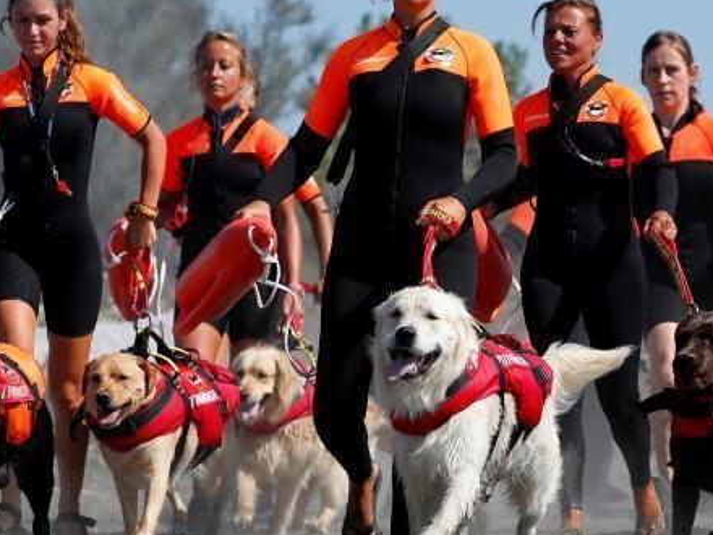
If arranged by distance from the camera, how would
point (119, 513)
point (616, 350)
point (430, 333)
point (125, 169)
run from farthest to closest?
1. point (125, 169)
2. point (119, 513)
3. point (616, 350)
4. point (430, 333)

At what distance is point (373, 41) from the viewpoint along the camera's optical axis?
306 inches

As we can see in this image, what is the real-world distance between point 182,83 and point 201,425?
27220mm

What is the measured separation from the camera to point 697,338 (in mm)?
8261

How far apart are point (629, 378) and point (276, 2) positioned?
2771 centimetres

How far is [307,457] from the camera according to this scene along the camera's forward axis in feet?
34.7

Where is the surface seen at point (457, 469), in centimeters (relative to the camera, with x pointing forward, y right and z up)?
(742, 36, -72)

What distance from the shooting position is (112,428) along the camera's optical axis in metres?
8.91

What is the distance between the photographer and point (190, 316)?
884 cm

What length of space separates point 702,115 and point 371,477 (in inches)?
126

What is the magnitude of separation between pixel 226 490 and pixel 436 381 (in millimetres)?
2971

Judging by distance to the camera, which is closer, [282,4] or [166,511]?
[166,511]

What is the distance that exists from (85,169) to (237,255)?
102 cm

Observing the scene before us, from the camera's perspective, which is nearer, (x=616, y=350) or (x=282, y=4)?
(x=616, y=350)

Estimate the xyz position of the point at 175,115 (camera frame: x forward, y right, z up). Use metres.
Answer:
(35.73, -3.10, 2.60)

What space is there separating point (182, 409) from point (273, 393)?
1.12 m

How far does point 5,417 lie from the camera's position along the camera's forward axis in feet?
26.2

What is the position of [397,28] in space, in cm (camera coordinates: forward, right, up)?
(773, 15, 88)

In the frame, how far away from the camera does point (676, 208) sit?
10.0 metres

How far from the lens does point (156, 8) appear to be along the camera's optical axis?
1423 inches

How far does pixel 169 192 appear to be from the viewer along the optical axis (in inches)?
404

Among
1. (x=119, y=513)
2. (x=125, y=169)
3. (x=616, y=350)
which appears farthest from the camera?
(x=125, y=169)
